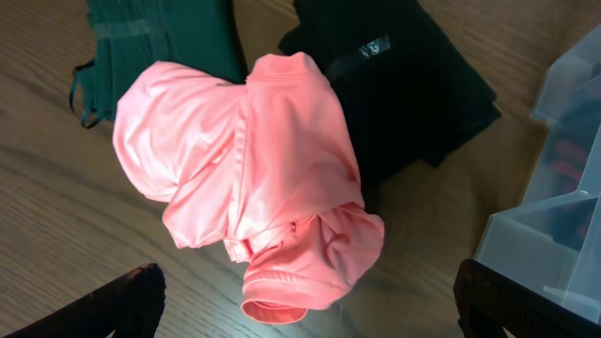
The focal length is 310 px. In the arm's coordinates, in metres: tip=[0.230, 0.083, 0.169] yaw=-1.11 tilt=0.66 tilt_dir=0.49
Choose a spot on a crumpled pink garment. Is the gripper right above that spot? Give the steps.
Crumpled pink garment: at (254, 178)
Spot straight below the gripper: (303, 252)
Offset right in the image ≈ -0.037 m
Offset up in the image ≈ 0.052 m
Image right, in the arm's axes = (cos(yaw), sin(yaw)) = (cos(-1.11), sin(-1.11)) = (0.445, -0.896)
Image up, in the arm's axes = (-sin(yaw), cos(yaw)) = (0.896, 0.445)
Move = offset right × image right + offset up × image up = -0.037 × (0.445, -0.896) + 0.052 × (0.896, 0.445) = (0.030, 0.056) m
New position = tip + move = (0.230, 0.083) + (0.030, 0.056) = (0.260, 0.139) m
Distance to move = √(0.030² + 0.056²) = 0.064 m
Lined up (within 0.02 m)? 0.064 ≥ 0.02, so no
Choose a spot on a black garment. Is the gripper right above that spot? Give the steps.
Black garment: at (404, 84)
Spot straight below the gripper: (303, 252)
Offset right in the image ≈ 0.081 m
Offset up in the image ≈ 0.135 m
Image right, in the arm's axes = (cos(yaw), sin(yaw)) = (cos(-1.11), sin(-1.11)) = (0.445, -0.896)
Image up, in the arm's axes = (-sin(yaw), cos(yaw)) = (0.896, 0.445)
Move = offset right × image right + offset up × image up = 0.081 × (0.445, -0.896) + 0.135 × (0.896, 0.445) = (0.157, -0.013) m
New position = tip + move = (0.230, 0.083) + (0.157, -0.013) = (0.387, 0.070) m
Distance to move = √(0.157² + (-0.013)²) = 0.158 m
Lined up (within 0.02 m)? 0.158 ≥ 0.02, so no
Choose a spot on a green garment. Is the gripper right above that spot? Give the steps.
Green garment: at (161, 38)
Spot straight below the gripper: (303, 252)
Offset right in the image ≈ -0.130 m
Offset up in the image ≈ 0.183 m
Image right, in the arm's axes = (cos(yaw), sin(yaw)) = (cos(-1.11), sin(-1.11)) = (0.445, -0.896)
Image up, in the arm's axes = (-sin(yaw), cos(yaw)) = (0.896, 0.445)
Move = offset right × image right + offset up × image up = -0.130 × (0.445, -0.896) + 0.183 × (0.896, 0.445) = (0.106, 0.198) m
New position = tip + move = (0.230, 0.083) + (0.106, 0.198) = (0.336, 0.281) m
Distance to move = √(0.106² + 0.198²) = 0.225 m
Lined up (within 0.02 m)? 0.225 ≥ 0.02, so no
